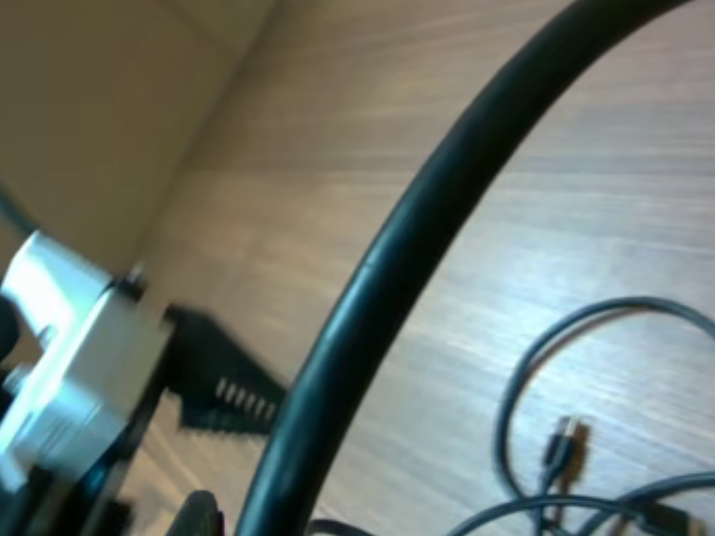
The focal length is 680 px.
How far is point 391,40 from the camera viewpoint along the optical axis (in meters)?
0.69

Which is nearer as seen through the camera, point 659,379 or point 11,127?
point 659,379

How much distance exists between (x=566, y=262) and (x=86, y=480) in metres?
0.33

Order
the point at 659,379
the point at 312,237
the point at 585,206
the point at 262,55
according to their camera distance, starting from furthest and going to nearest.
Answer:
the point at 262,55, the point at 312,237, the point at 585,206, the point at 659,379

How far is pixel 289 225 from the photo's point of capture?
665 millimetres

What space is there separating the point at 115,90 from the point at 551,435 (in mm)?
668

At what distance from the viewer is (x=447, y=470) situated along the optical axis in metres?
0.43

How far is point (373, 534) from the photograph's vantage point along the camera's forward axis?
1.454ft

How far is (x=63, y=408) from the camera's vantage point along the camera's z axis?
0.17 m

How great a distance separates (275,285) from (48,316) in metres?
0.45

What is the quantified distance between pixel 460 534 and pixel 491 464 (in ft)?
0.15

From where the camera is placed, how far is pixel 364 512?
45.7cm

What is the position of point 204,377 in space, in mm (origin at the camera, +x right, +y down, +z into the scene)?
(-63, 45, 270)

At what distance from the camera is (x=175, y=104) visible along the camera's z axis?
0.87 m

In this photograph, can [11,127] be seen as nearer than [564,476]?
No

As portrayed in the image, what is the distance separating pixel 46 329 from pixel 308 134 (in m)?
0.56

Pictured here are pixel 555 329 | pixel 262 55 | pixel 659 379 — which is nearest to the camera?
pixel 659 379

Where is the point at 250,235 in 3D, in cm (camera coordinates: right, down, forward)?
(-11.4, -3.4, 70.4)

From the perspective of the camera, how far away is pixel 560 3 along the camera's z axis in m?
0.56

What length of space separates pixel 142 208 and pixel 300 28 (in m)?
0.31

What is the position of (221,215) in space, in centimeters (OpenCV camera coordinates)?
(-15.8, -6.1, 76.3)

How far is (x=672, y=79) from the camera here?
46.2 cm

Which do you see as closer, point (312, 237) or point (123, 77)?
point (312, 237)
